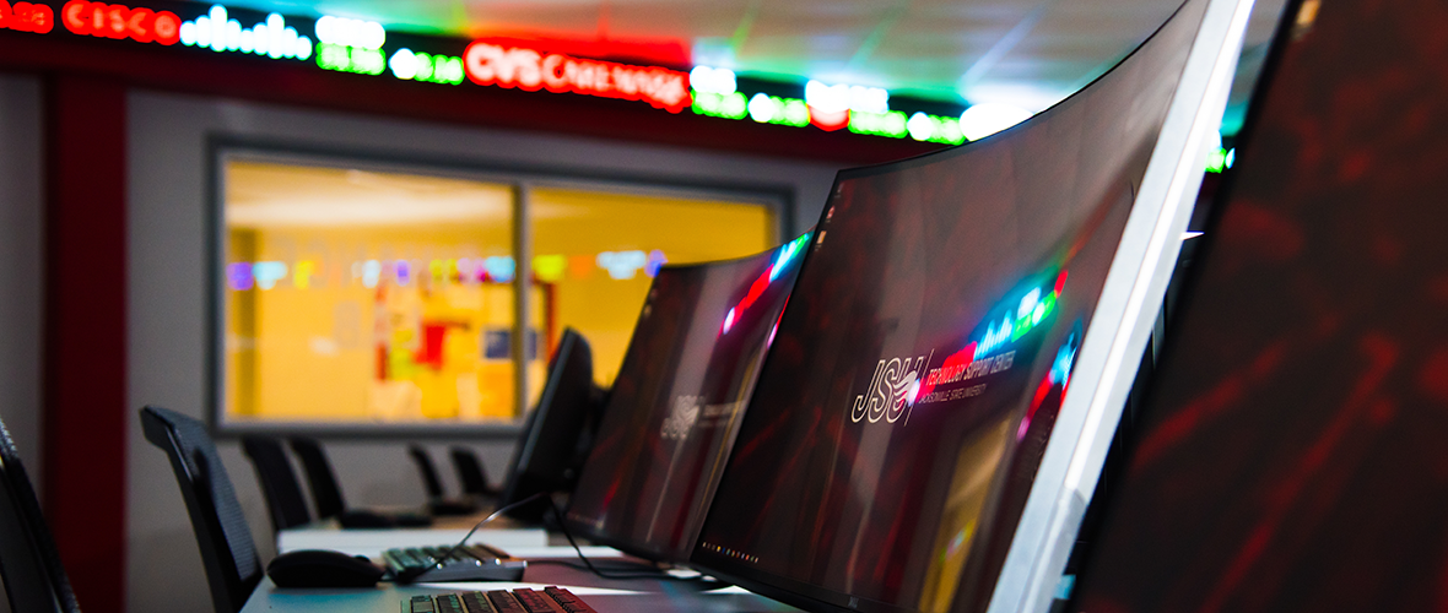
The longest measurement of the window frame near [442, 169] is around 2.05 m.
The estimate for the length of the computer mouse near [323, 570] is 0.12 m.
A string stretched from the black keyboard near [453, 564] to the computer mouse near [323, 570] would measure 0.13 m.
